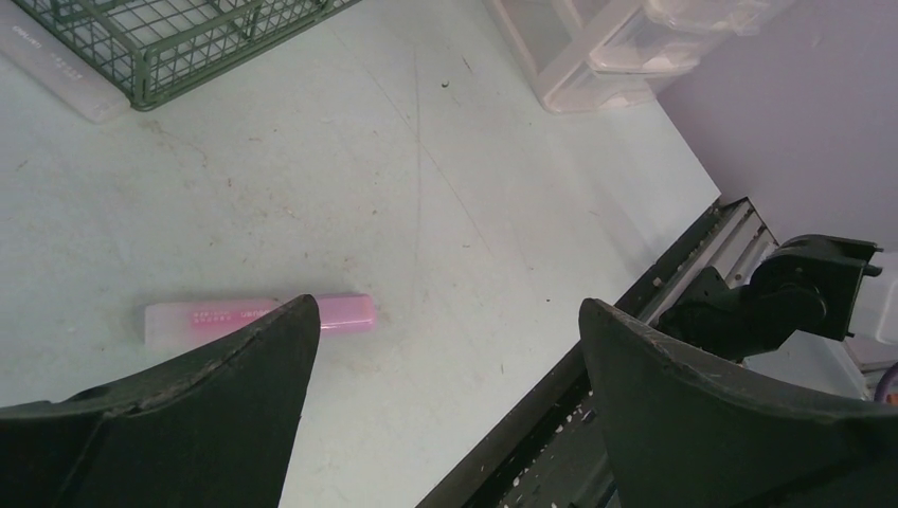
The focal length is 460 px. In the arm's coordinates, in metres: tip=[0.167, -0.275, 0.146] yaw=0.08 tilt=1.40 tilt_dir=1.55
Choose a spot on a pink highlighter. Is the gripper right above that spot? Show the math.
Pink highlighter: at (228, 315)
Going straight down, the gripper lands at: (320, 387)
Gap right in the picture ≈ -0.056 m
Gap up in the picture ≈ 0.028 m
Picture right, in the arm's axes = (cos(yaw), sin(yaw)) = (cos(0.08), sin(0.08)) = (0.997, 0.080)
Picture up, in the arm's axes = (-sin(yaw), cos(yaw)) = (-0.080, 0.997)
Move = gap right * picture right + gap up * picture up = -0.056 * (0.997, 0.080) + 0.028 * (-0.080, 0.997) = (-0.058, 0.023) m
Target = tip + move = (0.167, -0.275) + (-0.058, 0.023) = (0.109, -0.252) m
Length of the move = sqrt((-0.058)^2 + 0.023^2) = 0.062 m
Lined up (within 0.02 m)? 0.062 >= 0.02, so no
